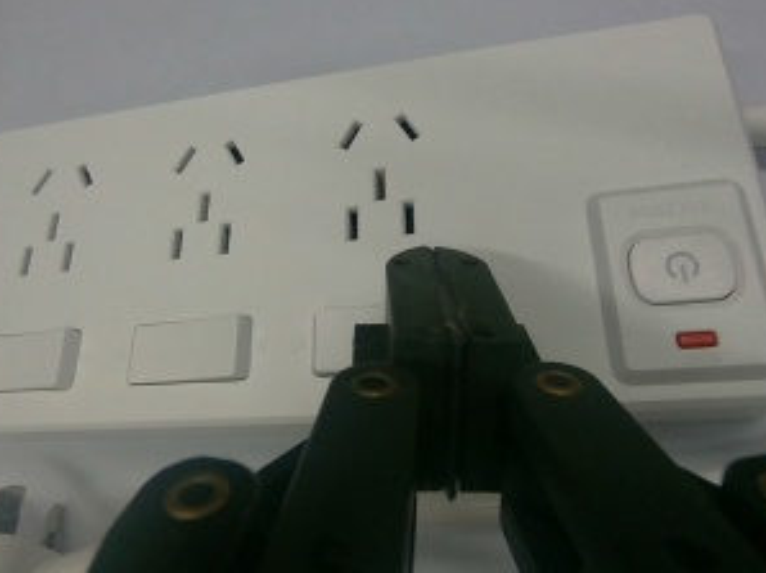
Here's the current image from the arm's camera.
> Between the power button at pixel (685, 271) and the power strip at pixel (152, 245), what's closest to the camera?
the power button
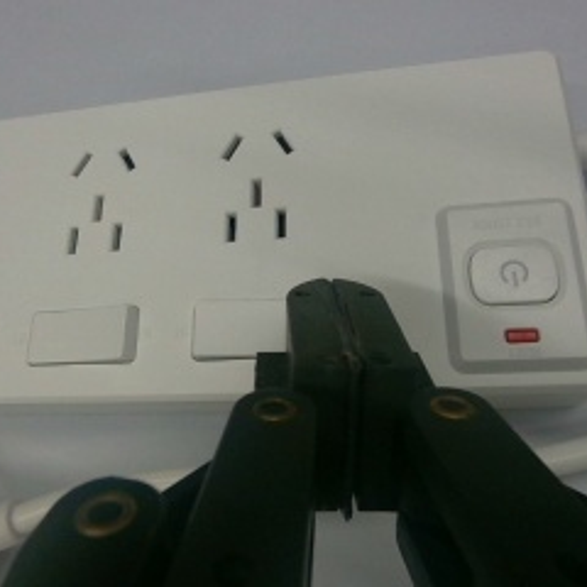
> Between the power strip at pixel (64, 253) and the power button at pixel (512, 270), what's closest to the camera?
the power button
